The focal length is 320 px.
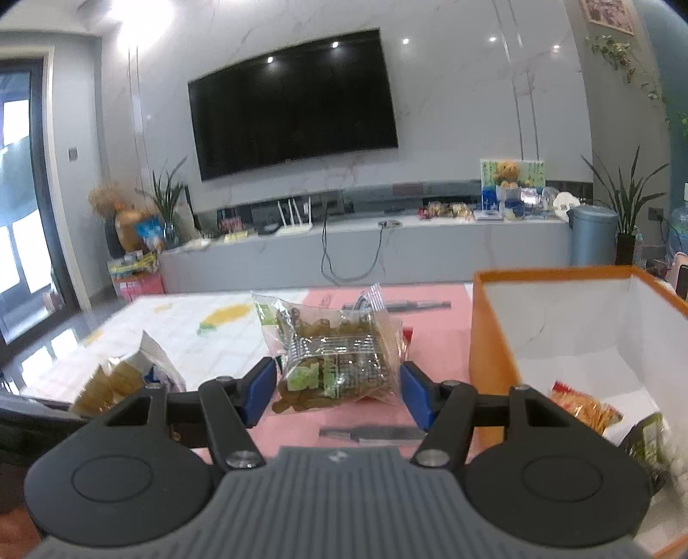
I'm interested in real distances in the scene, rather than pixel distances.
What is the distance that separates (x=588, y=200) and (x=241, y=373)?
1.899 metres

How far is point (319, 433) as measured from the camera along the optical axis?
271mm

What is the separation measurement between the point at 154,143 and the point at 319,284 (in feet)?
5.006

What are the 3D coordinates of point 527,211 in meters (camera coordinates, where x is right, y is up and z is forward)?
(0.922, 0.383, 1.356)

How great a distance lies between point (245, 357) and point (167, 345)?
0.538 feet

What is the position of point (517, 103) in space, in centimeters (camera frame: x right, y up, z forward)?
(92.1, 96.5, 127.3)

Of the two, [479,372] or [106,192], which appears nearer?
[479,372]

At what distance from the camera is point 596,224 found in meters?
1.029

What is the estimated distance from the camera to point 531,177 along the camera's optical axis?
139.2 centimetres

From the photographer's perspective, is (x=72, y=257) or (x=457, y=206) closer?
(x=457, y=206)

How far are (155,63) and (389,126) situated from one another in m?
1.715

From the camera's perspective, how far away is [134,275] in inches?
68.09

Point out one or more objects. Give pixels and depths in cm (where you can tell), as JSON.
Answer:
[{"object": "clear raisin packet", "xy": [336, 353]}, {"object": "red-orange snack pack", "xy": [585, 409], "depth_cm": 18.3}, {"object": "dark green pack", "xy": [649, 443]}, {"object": "grey TV bench", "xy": [366, 250], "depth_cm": 151.6}, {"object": "orange box", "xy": [486, 344]}]

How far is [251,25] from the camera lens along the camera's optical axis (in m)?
1.352

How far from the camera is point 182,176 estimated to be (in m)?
1.839

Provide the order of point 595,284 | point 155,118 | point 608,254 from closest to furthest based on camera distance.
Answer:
point 595,284 < point 608,254 < point 155,118

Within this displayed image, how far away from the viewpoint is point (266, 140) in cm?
155.7

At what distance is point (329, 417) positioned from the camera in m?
0.290
